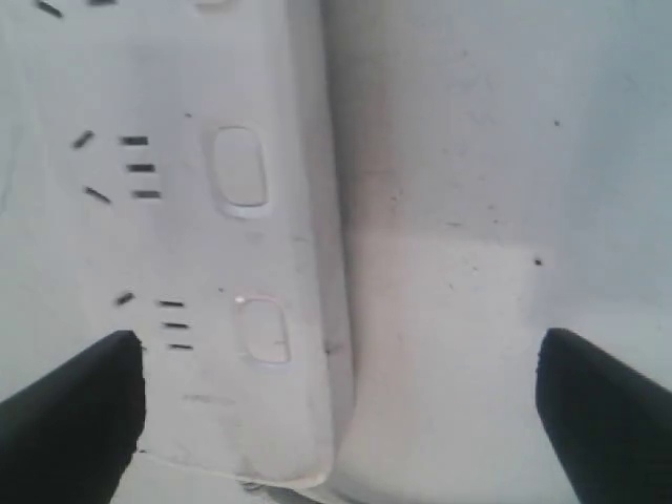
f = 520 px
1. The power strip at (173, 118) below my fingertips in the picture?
no
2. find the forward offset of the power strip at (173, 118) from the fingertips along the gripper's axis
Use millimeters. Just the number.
18
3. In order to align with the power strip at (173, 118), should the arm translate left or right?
left
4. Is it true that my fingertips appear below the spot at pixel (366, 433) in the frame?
no
